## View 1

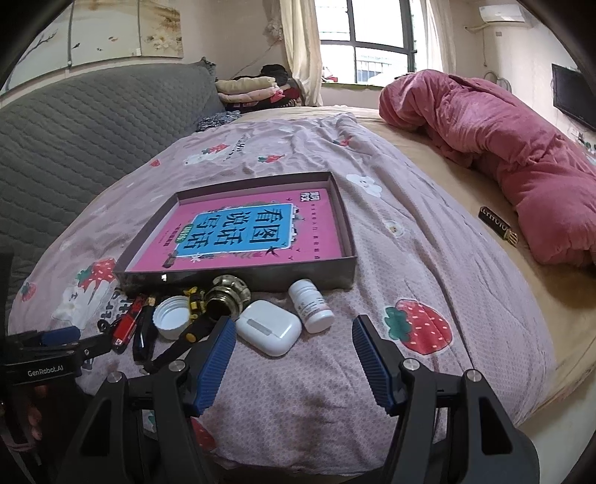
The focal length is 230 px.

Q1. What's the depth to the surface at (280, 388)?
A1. 6.3 inches

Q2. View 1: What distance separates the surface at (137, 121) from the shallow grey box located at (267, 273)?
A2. 42.8 inches

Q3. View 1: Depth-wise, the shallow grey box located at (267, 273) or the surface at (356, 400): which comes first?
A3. the surface at (356, 400)

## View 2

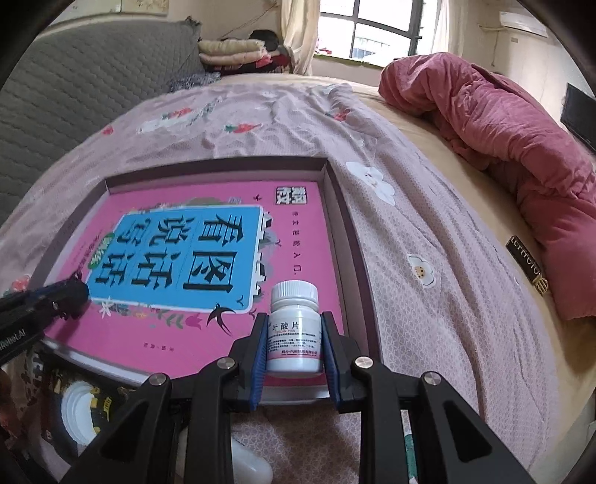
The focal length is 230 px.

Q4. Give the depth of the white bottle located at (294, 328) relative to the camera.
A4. 3.9 inches

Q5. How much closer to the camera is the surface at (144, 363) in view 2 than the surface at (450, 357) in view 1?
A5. 1.8 inches

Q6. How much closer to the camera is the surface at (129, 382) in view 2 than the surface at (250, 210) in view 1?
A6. 10.1 inches

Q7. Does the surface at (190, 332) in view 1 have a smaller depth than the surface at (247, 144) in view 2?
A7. yes

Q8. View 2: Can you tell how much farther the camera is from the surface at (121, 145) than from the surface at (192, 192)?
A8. 4.8 inches

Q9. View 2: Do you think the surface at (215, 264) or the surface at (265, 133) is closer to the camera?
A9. the surface at (215, 264)

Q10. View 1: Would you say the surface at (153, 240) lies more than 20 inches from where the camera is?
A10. no

